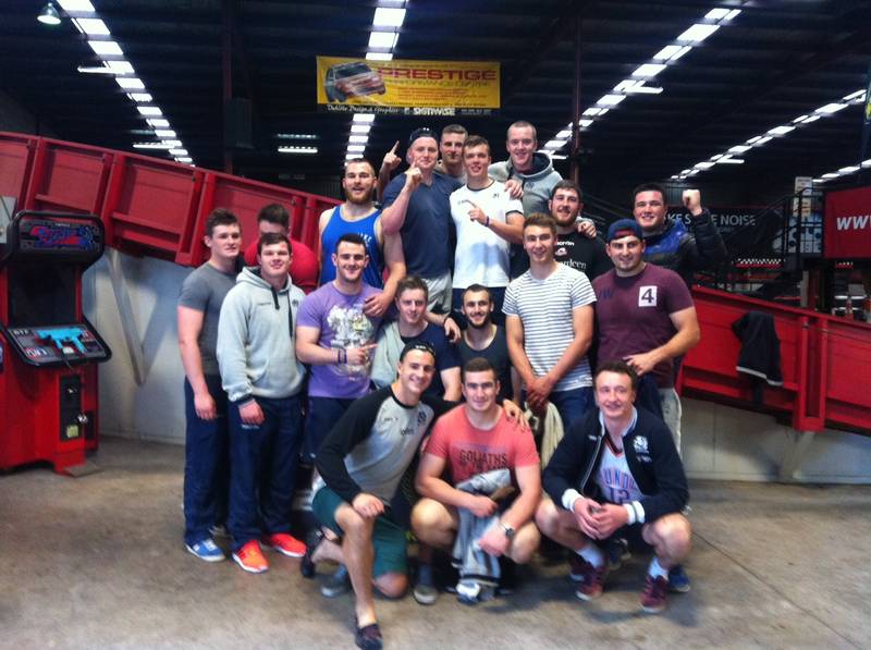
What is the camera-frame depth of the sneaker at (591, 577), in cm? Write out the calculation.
Opposite edges: (590, 564), (585, 600)
Physical span across the view: about 18.2 cm
Span in pixels = sqrt((590 - 585)^2 + (600 - 564)^2) = 36 px
Focal length: about 880 px
Depth = focal length * physical span / span in pixels = 880 * 18.2 / 36 = 444.9 cm
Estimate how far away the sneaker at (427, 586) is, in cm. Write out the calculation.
Opposite edges: (425, 563), (425, 605)
Physical span across the view: about 20.7 cm
Span in pixels = 605 - 563 = 42 px
Depth = focal length * physical span / span in pixels = 880 * 20.7 / 42 = 433.7 cm
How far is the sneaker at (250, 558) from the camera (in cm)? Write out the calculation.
Opposite edges: (246, 542), (260, 573)
Physical span across the view: about 18.7 cm
Span in pixels = sqrt((260 - 246)^2 + (573 - 542)^2) = 34 px
Depth = focal length * physical span / span in pixels = 880 * 18.7 / 34 = 484.0 cm
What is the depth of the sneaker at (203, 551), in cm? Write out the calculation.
Opposite edges: (186, 549), (222, 549)
Physical span across the view: about 20.3 cm
Span in pixels = 222 - 186 = 36 px
Depth = focal length * physical span / span in pixels = 880 * 20.3 / 36 = 496.2 cm
